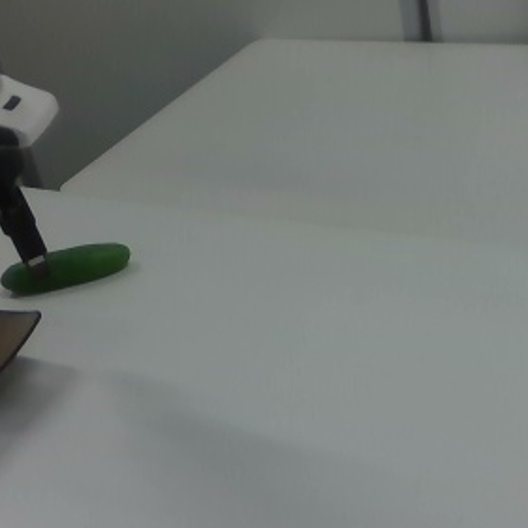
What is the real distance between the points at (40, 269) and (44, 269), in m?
0.004
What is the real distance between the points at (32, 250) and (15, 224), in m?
0.036
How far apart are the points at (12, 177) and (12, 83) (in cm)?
9.5
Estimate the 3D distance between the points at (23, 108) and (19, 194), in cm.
11.9
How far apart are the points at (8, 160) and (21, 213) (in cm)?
5.4
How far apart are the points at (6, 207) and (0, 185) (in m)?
0.023
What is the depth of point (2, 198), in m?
1.148
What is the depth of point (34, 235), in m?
1.149
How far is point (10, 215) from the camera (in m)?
1.130
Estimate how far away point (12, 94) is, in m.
1.099
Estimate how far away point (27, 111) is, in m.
1.083
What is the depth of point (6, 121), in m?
1.072
